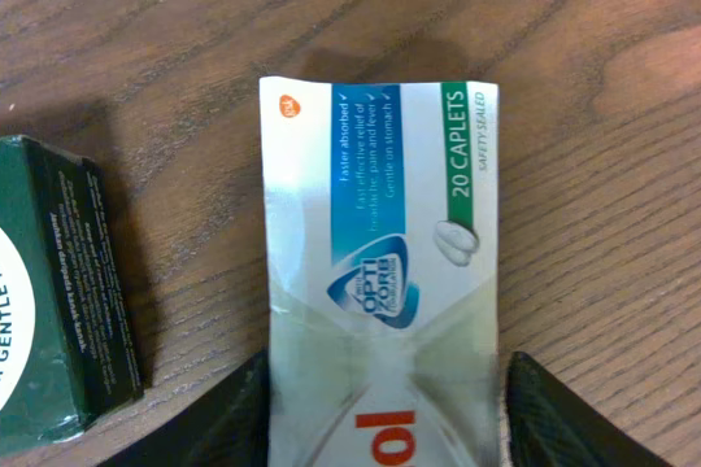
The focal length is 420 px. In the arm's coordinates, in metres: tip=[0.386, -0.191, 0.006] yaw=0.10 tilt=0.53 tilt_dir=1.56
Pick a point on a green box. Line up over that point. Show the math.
Green box: at (60, 370)
Going straight down, the gripper lands at: (391, 386)
Error right in the image ≈ -0.067 m
Error up in the image ≈ 0.006 m
Image right, in the arm's axes = (cos(yaw), sin(yaw)) = (cos(0.10), sin(0.10)) = (0.995, 0.100)
Image up, in the arm's axes = (-sin(yaw), cos(yaw)) = (-0.100, 0.995)
Move = error right × image right + error up × image up = -0.067 × (0.995, 0.100) + 0.006 × (-0.100, 0.995) = (-0.067, -0.001) m
Goal = tip + move = (0.386, -0.191) + (-0.067, -0.001) = (0.319, -0.192) m
Distance to move = √((-0.067)² + (-0.001)²) = 0.067 m
Lined up already (within 0.02 m)? 0.067 ≥ 0.02, so no
